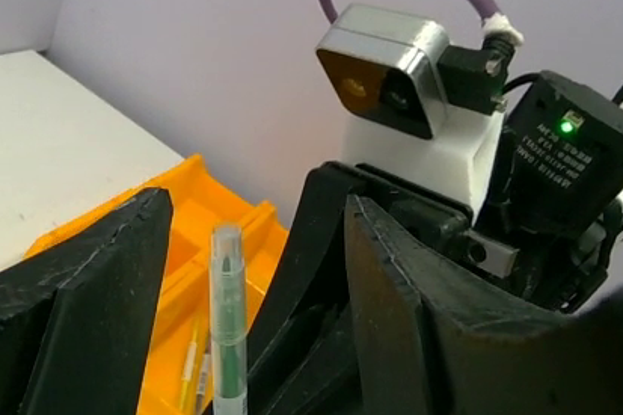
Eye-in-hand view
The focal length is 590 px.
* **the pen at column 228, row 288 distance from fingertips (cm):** 2.3
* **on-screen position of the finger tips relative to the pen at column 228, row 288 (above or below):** above
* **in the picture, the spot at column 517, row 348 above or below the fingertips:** below
